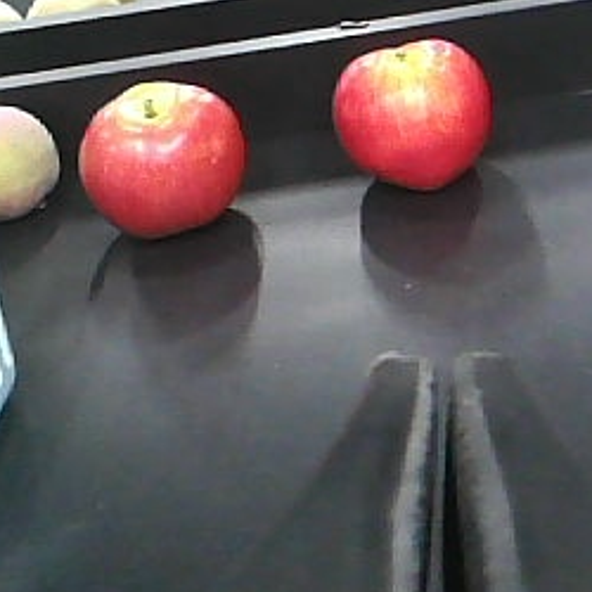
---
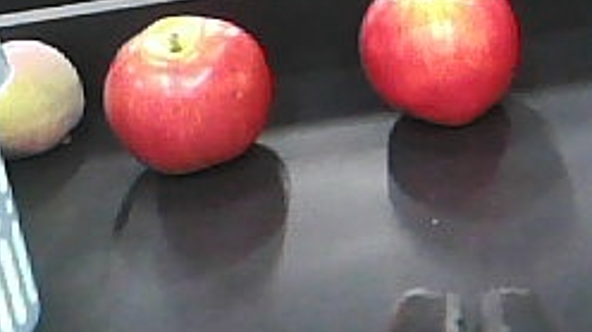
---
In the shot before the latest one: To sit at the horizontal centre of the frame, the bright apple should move right.
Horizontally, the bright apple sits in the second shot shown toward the left.
